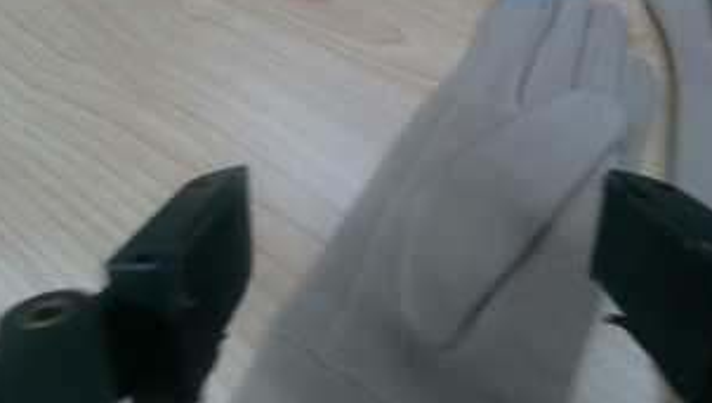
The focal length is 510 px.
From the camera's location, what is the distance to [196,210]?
80 mm

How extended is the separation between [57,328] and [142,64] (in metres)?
0.188

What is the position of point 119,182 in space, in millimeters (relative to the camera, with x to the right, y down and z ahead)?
(-91, -7, 199)

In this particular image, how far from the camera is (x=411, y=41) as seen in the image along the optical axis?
22.3 cm

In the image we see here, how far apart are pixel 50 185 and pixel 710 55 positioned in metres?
0.264

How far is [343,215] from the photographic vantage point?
0.188 meters

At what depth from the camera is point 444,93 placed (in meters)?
0.198

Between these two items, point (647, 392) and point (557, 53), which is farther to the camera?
point (557, 53)

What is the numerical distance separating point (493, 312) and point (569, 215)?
0.043 m

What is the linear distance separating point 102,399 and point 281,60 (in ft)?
0.618

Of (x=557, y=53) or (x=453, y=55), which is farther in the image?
(x=453, y=55)

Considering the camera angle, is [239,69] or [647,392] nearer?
[647,392]

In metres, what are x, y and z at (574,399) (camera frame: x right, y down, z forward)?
(0.066, 0.060, 0.156)

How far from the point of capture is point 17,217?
195 millimetres

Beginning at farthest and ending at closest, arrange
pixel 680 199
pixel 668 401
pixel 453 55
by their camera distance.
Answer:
pixel 453 55
pixel 668 401
pixel 680 199

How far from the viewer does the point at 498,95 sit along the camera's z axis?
0.616 feet

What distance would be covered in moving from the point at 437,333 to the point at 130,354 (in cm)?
10.3

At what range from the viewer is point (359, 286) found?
0.537ft

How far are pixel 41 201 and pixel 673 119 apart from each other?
0.813ft

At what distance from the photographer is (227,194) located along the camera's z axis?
89mm

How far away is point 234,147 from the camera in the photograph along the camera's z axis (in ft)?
0.668

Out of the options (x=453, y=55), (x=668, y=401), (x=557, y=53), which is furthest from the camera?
(x=453, y=55)

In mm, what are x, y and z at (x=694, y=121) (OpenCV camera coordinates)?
(125, -30, 183)
